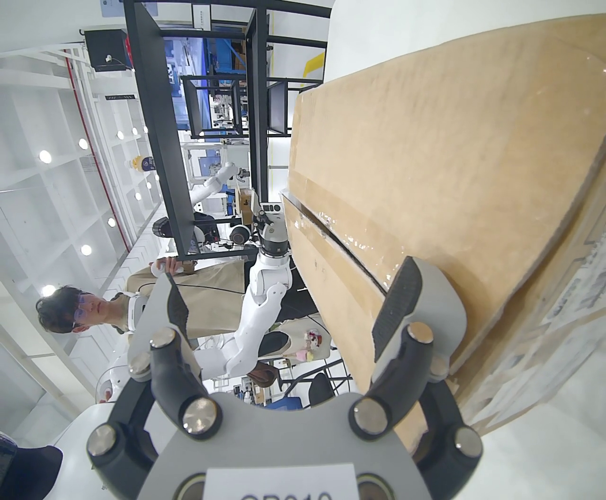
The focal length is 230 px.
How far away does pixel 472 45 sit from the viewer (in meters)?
0.081

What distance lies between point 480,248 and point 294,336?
1294 millimetres

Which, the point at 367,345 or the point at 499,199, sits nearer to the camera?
the point at 499,199

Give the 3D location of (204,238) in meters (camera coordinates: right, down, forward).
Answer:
(-0.663, -0.060, 1.561)

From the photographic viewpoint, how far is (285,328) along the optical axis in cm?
127.9

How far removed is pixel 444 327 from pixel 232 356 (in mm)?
655

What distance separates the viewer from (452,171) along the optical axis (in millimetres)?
96

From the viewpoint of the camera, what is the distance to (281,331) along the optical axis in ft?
4.182

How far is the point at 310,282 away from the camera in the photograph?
30.5cm

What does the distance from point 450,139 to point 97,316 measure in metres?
1.233

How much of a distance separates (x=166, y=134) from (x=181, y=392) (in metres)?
0.904

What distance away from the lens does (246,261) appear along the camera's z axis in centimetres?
101.5

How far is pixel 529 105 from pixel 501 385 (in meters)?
0.127

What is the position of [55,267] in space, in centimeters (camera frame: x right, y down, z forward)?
(-441.2, 32.8, 382.2)

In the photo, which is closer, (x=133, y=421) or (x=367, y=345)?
(x=133, y=421)

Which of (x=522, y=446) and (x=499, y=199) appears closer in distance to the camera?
(x=499, y=199)

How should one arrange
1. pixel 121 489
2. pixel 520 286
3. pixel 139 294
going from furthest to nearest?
pixel 139 294, pixel 520 286, pixel 121 489

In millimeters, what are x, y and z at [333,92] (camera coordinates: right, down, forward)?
(27, -136, 193)

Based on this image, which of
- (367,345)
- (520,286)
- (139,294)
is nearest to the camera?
(520,286)

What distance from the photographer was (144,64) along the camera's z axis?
0.587 m

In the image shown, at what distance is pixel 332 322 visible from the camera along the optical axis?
0.250 metres

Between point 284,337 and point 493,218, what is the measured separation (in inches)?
50.68

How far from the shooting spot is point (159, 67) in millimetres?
710
